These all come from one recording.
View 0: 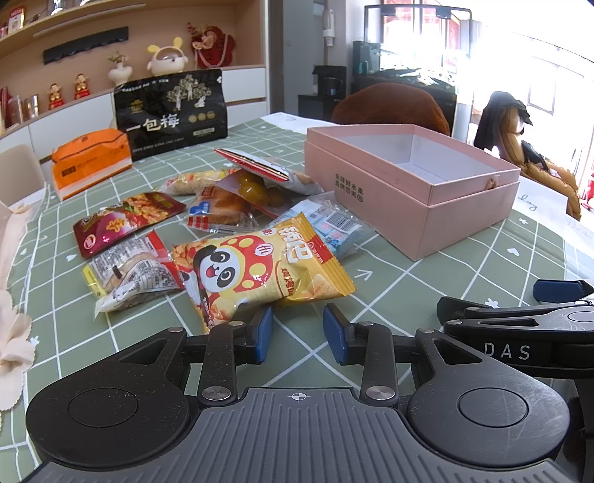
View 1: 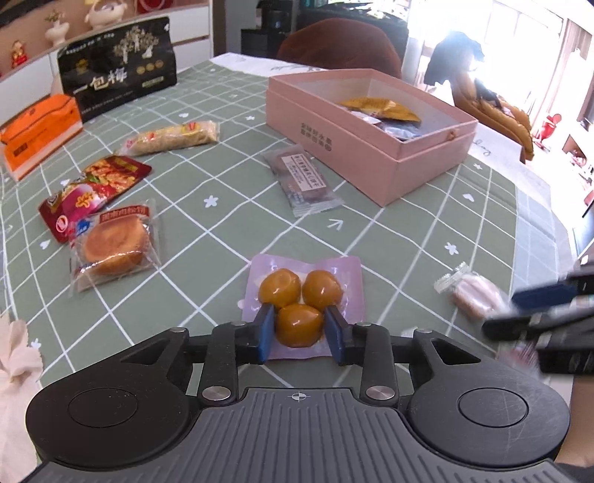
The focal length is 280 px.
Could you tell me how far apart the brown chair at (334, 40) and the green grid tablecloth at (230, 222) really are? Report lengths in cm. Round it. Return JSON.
{"answer_cm": 104}
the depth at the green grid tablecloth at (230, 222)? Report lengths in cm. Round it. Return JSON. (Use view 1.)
{"answer_cm": 22}
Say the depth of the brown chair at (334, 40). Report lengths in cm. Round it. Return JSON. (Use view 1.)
{"answer_cm": 87}
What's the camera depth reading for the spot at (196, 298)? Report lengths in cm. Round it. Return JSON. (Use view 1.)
{"answer_cm": 17}
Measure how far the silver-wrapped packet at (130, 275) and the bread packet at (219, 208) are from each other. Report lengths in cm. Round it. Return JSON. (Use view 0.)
{"answer_cm": 10}
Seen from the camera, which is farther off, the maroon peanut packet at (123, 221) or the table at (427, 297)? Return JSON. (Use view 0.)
{"answer": "maroon peanut packet"}
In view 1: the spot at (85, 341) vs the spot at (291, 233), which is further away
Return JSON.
{"answer": "spot at (291, 233)"}
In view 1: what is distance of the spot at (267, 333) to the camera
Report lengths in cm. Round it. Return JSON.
{"answer_cm": 11}
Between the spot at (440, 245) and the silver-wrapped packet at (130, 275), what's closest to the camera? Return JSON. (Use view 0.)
{"answer": "silver-wrapped packet at (130, 275)"}
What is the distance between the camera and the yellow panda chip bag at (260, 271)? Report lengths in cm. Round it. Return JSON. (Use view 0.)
{"answer_cm": 16}
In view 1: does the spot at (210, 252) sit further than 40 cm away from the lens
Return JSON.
{"answer": false}
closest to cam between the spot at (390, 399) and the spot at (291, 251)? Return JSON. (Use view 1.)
{"answer": "spot at (390, 399)"}
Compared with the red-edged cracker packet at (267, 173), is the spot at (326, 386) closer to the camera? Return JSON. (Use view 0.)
{"answer": true}
